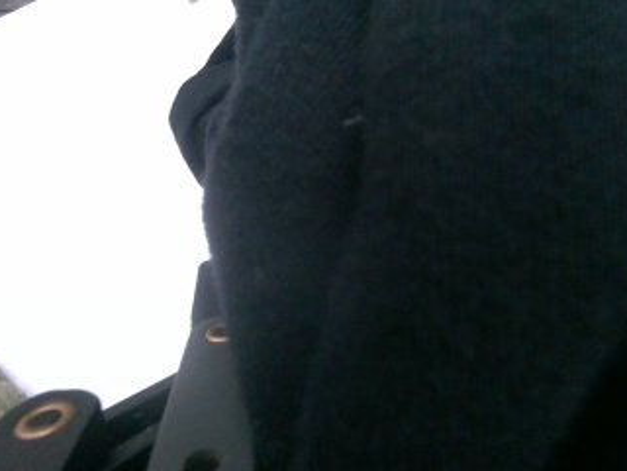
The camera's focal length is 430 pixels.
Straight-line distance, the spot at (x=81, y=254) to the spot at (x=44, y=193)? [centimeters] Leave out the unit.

5.7

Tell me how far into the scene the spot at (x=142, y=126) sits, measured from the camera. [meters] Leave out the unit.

0.363

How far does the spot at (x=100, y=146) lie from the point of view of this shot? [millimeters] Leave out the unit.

350

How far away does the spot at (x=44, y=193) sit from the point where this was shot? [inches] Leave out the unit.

12.9

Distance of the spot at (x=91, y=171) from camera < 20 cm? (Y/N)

N.

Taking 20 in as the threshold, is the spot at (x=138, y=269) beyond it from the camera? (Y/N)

N.

